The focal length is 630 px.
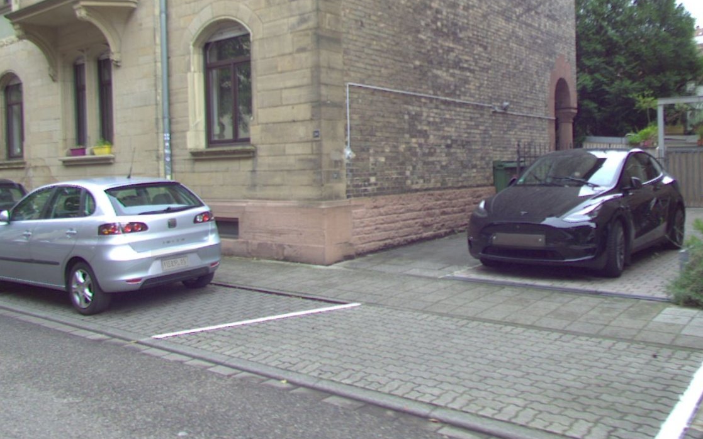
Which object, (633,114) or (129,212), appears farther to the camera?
(633,114)

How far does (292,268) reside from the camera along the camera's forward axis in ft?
29.3

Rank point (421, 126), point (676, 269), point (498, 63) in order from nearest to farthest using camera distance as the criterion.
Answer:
point (676, 269), point (421, 126), point (498, 63)

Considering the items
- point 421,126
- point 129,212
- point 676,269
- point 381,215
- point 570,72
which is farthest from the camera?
point 570,72

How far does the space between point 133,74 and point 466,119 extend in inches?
248

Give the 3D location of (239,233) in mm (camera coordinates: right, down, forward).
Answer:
(-1770, 199, 10218)

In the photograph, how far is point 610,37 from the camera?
23.5m

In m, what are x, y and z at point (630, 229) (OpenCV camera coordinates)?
(3.55, 0.13, 7.79)

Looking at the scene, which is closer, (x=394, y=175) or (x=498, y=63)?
(x=394, y=175)

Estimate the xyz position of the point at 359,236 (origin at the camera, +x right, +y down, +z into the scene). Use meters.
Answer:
(0.14, 0.24, 9.66)

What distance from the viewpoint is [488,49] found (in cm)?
1287

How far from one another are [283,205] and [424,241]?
280cm

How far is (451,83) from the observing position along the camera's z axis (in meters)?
11.8

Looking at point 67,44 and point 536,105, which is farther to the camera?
point 536,105

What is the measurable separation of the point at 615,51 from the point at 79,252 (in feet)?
75.8

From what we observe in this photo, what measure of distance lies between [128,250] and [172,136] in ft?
15.9

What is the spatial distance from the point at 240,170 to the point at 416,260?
328 centimetres

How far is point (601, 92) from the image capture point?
2364 cm

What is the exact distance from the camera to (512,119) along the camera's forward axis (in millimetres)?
14992

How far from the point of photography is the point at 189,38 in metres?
10.8

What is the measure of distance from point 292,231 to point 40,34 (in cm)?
768

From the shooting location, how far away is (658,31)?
23141mm

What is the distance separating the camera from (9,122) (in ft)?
52.6
